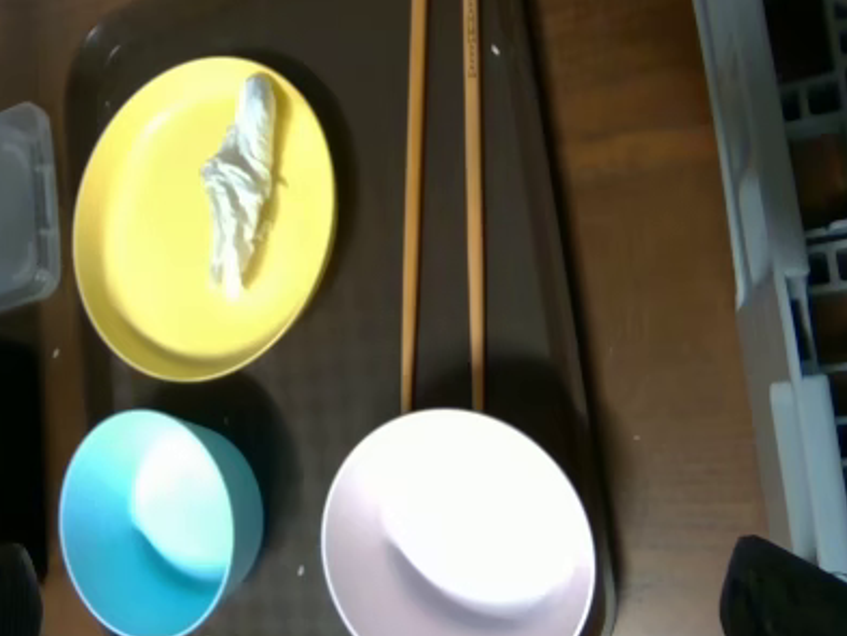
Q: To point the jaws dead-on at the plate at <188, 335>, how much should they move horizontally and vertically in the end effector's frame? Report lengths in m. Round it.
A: To center the plate at <188, 335> on the tool axis, the gripper moves 0.11 m to the left and 0.09 m down.
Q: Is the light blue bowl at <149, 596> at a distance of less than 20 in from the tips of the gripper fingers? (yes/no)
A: Yes
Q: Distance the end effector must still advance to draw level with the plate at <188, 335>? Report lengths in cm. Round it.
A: Approx. 31 cm.
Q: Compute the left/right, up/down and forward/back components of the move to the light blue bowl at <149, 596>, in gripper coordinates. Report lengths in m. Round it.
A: Go 0.12 m to the left, 0.22 m down and 0.23 m forward.
